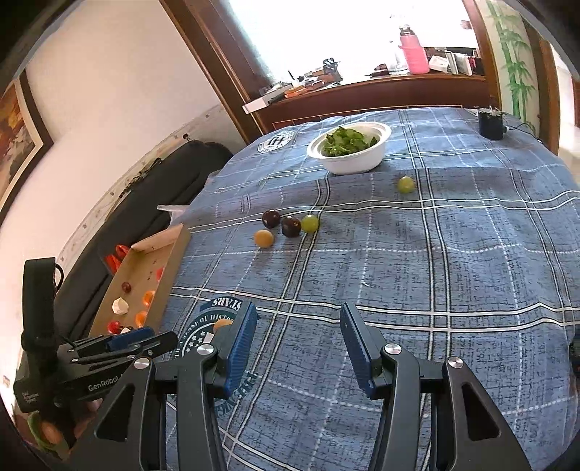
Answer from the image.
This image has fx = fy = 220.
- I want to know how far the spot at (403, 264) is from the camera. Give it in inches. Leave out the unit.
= 8.1
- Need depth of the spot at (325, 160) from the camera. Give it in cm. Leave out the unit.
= 32.5
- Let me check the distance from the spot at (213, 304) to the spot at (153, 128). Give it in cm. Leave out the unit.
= 153.8
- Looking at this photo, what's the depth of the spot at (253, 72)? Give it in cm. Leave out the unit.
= 103.1
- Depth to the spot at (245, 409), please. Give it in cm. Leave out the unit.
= 16.5
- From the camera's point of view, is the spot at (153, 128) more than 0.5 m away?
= Yep
